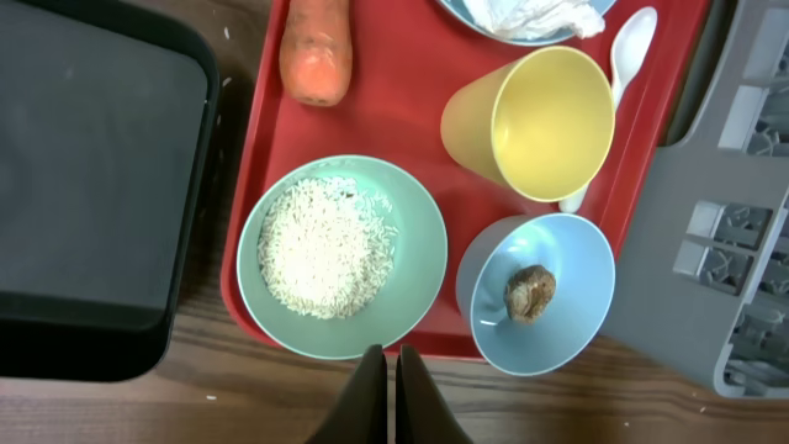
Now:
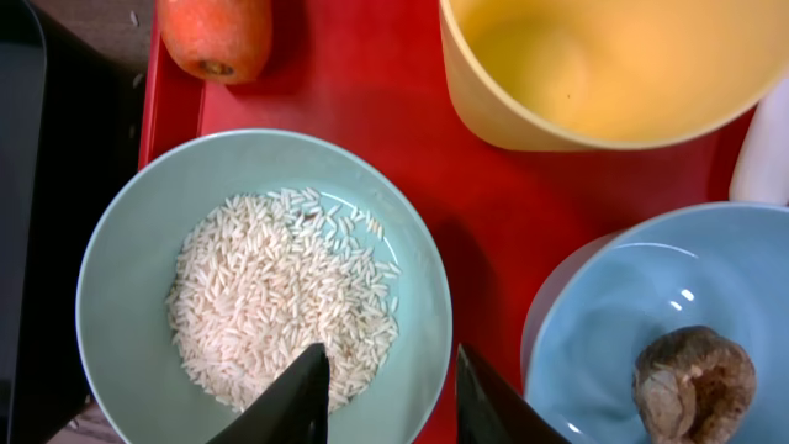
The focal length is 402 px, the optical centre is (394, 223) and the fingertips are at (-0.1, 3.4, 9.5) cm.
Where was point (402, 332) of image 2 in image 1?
[395, 266]
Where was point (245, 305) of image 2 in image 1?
[314, 250]
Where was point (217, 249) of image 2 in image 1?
[293, 214]
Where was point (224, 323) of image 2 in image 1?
[300, 261]
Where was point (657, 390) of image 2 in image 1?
[519, 294]
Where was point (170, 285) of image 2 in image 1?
[259, 236]
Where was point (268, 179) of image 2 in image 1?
[329, 171]
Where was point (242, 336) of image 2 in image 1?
[311, 269]
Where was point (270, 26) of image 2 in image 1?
[350, 75]
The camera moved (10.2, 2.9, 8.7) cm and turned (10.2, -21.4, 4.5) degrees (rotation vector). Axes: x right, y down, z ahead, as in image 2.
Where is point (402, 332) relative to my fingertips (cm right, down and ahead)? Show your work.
Match in image 1: (395, 266)
Lens distortion: small
Corrected for the turn = (395, 266) rotated by (-10.2, 21.4, -4.5) degrees = (563, 341)
Shift in x = 563 - 402 = 161 px
Pixels from centre = 563 - 394 = 169 px
Depth = (focal length · move right - pixels from centre · move ahead) / shift = (402 · 10.2 - 169 · 8.7) / 161 = (4100.4 - 1470.3) / 161 = 2630.1 / 161 = 16.3 cm
Right of the camera = (x - centre x) · depth / focal length = (402 - 394) · 16.3 / 402 = 0.3 cm
Down from the camera = (y - centre y) · depth / focal length = (332 - 223) · 16.3 / 402 = 4.4 cm
Offset = (right, down, depth) - fingertips = (0.3, 4.4, 16.3) - (-0.1, 3.4, 9.5) = (0.4, 1.0, 6.8) cm
Between the fingers? no
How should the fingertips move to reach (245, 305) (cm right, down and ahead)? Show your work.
Match in image 1: (314, 250)
Lens distortion: small
Corrected for the turn = (314, 250) rotated by (-10.2, 21.4, -4.5) degrees = (471, 325)
Shift in x = 471 - 245 = 226 px
Pixels from centre = 471 - 394 = 77 px
Depth = (focal length · move right - pixels from centre · move ahead) / shift = (402 · 10.2 - 77 · 8.7) / 226 = (4100.4 - 669.9) / 226 = 3430.5 / 226 = 15.2 cm
Right of the camera = (x - centre x) · depth / focal length = (245 - 394) · 15.2 / 402 = -5.6 cm
Down from the camera = (y - centre y) · depth / focal length = (305 - 223) · 15.2 / 402 = 3.1 cm
Offset = (right, down, depth) - fingertips = (-5.6, 3.1, 15.2) - (-0.1, 3.4, 9.5) = (-5.5, -0.3, 5.7) cm
Between the fingers? no
